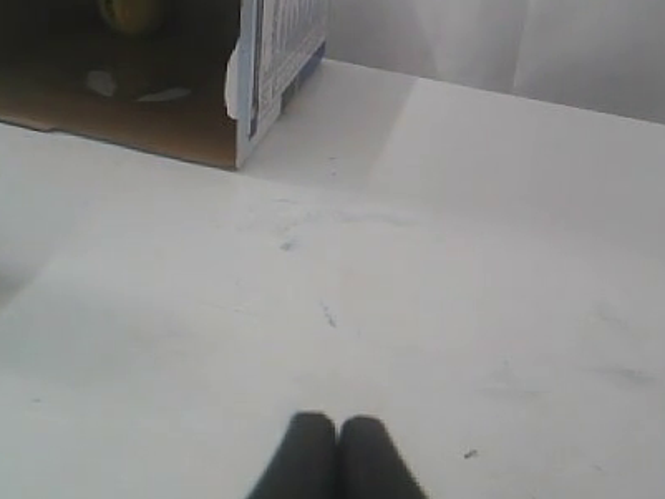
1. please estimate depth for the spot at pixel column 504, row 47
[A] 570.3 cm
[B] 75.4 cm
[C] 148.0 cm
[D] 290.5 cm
B
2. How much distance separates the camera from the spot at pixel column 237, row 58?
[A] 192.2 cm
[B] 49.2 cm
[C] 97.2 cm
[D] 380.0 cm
B
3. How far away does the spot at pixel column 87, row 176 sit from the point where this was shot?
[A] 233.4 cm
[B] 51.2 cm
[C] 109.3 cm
B
